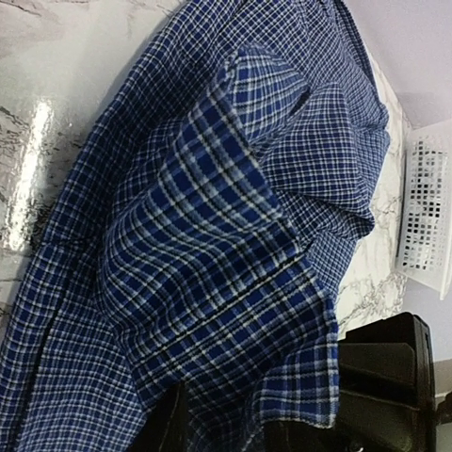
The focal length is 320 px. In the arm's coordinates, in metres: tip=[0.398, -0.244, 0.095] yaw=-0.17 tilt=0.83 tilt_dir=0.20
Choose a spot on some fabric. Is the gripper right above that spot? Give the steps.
Fabric: at (211, 216)
Spot straight below the gripper: (201, 383)
Offset right in the picture ≈ 0.003 m
Offset up in the picture ≈ 0.057 m
Picture right, in the arm's axes = (cos(yaw), sin(yaw)) = (cos(-0.17), sin(-0.17)) = (0.986, -0.169)
Picture up, in the arm's axes = (-sin(yaw), cos(yaw)) = (0.169, 0.986)
Move = offset right · picture right + offset up · picture up = 0.003 · (0.986, -0.169) + 0.057 · (0.169, 0.986) = (0.013, 0.056) m
Target = tip + move = (0.398, -0.244) + (0.013, 0.056) = (0.411, -0.188) m
Length of the move = √(0.013² + 0.056²) = 0.057 m
Lined up (within 0.02 m)? 0.057 ≥ 0.02, so no
